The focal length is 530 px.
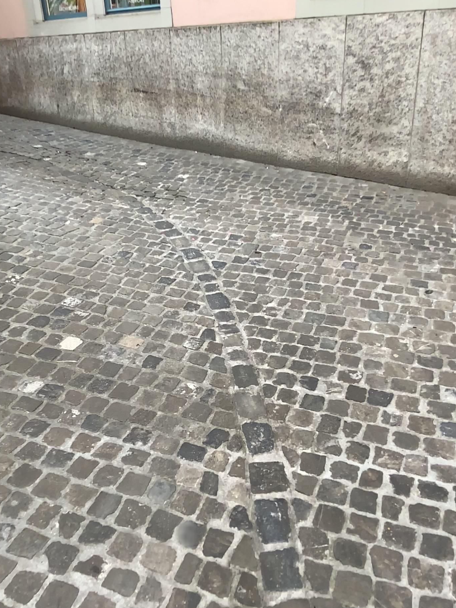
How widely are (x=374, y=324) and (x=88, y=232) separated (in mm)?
2079

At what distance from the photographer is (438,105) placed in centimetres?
407

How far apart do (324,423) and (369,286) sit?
114cm

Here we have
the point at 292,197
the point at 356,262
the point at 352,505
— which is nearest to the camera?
the point at 352,505

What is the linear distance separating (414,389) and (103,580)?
4.47ft

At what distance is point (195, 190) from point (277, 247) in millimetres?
1335

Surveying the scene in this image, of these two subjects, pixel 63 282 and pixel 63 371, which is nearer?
pixel 63 371

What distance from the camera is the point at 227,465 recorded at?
187 cm

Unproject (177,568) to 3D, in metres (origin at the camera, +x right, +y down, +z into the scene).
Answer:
(-0.14, 0.76, 1.53)

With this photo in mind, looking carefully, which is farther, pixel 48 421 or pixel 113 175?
pixel 113 175

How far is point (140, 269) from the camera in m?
3.19

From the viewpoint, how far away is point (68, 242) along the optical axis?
11.5ft

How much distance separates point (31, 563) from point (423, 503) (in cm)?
121

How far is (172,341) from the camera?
254 centimetres

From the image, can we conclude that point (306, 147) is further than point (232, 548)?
Yes

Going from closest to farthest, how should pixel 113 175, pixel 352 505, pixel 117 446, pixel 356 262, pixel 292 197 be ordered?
pixel 352 505 → pixel 117 446 → pixel 356 262 → pixel 292 197 → pixel 113 175

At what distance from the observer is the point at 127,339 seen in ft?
8.36

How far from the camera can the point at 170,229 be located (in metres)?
3.73

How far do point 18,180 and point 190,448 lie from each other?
351 centimetres

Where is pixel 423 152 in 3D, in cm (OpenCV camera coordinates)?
(160, -123, 427)

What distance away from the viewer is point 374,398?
2.13 metres

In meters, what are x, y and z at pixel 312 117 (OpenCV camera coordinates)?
(0.76, -1.69, 4.75)

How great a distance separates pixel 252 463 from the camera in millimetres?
1872
